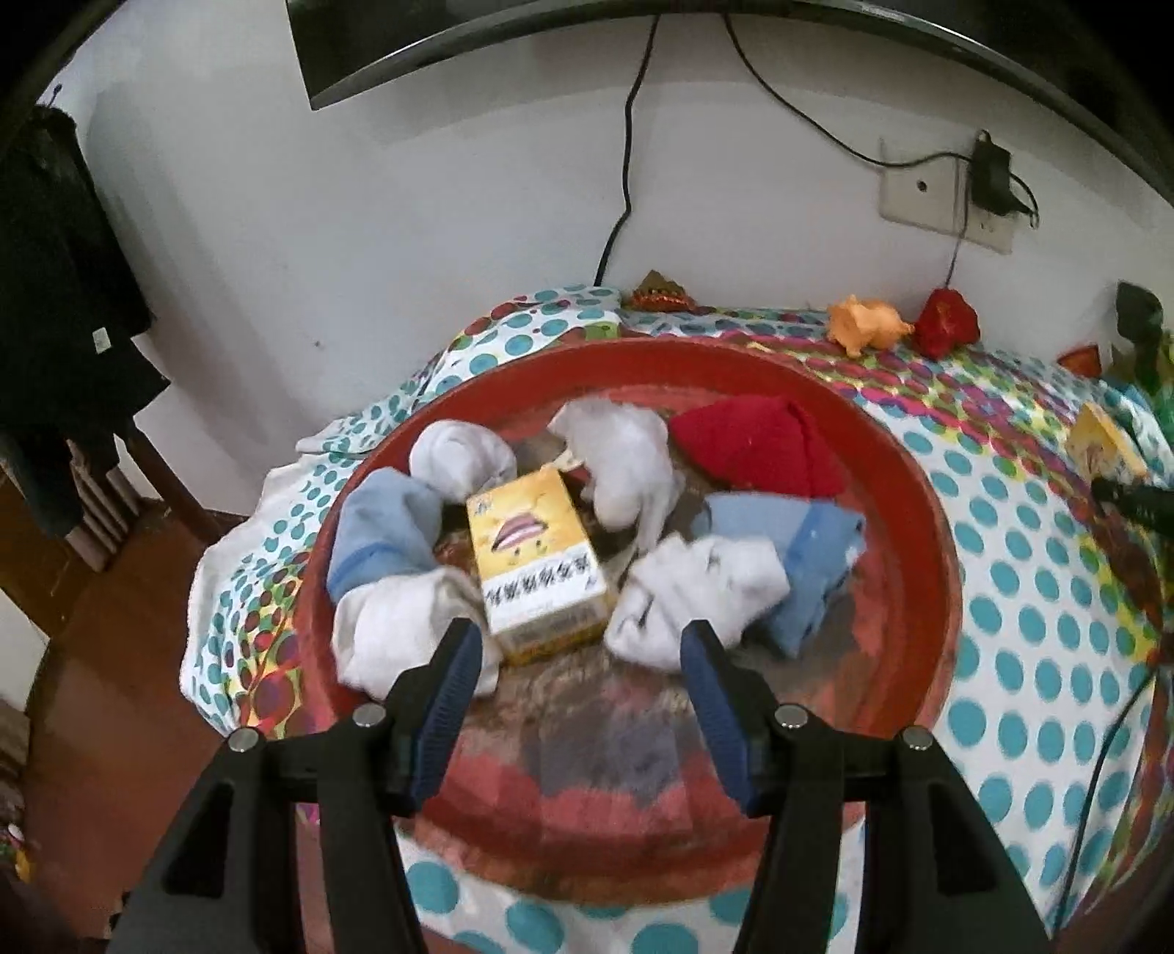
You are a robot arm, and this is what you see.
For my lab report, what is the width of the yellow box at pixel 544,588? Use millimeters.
About 49 mm.

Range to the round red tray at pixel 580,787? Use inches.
About 6.0 in.

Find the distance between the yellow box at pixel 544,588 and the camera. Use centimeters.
About 17.8 cm.

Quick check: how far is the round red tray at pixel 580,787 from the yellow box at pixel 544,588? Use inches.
About 3.2 in.

